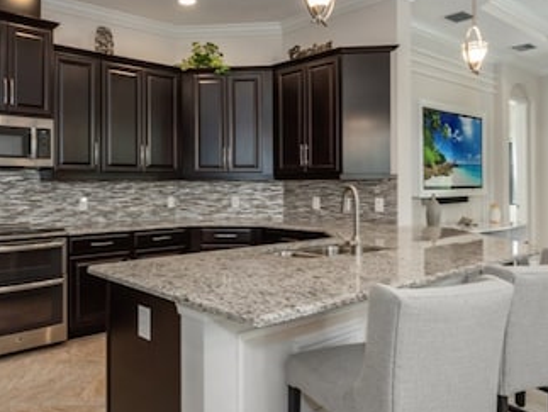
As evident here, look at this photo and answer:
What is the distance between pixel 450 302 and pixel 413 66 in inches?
175

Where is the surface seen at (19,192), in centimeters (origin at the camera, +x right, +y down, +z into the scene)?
(-221, -12, 414)

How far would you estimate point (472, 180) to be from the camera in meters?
6.46

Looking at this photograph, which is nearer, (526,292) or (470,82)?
(526,292)

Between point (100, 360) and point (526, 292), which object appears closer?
point (526, 292)

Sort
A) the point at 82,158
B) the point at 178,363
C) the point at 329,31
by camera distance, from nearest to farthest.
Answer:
1. the point at 178,363
2. the point at 82,158
3. the point at 329,31

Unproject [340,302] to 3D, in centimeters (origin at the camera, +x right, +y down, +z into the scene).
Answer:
(19, 30, 166)

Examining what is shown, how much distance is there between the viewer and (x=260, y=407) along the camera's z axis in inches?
75.1

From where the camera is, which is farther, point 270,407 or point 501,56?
point 501,56

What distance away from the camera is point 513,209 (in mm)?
7463

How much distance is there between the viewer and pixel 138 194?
509 cm

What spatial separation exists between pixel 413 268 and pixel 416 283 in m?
0.28

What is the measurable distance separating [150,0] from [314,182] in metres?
2.44

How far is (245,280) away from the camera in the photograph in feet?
6.26

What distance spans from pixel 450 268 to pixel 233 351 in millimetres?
1044

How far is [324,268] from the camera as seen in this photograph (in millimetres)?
2205

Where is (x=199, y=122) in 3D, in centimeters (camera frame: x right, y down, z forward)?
(-78, -85, 509)

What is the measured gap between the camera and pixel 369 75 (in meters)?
4.57

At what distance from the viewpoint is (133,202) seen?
16.5ft

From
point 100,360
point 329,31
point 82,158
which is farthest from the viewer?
point 329,31

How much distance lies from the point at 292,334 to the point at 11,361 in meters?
2.54

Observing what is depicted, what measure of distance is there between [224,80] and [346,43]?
1.23 metres

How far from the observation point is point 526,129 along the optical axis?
781 centimetres
